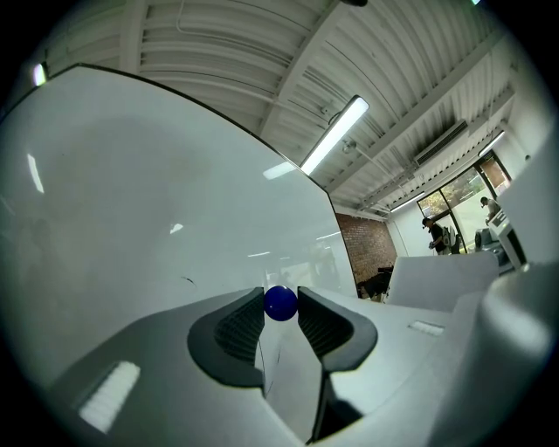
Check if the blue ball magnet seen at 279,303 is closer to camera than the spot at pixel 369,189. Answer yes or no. yes
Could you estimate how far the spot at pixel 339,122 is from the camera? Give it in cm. about 106.4 cm
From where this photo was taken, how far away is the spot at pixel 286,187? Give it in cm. about 40.4 cm
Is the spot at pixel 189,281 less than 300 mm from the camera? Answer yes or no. yes
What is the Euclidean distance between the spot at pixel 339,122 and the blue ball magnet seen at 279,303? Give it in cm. about 156.5 cm
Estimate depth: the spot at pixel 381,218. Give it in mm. about 3773 mm
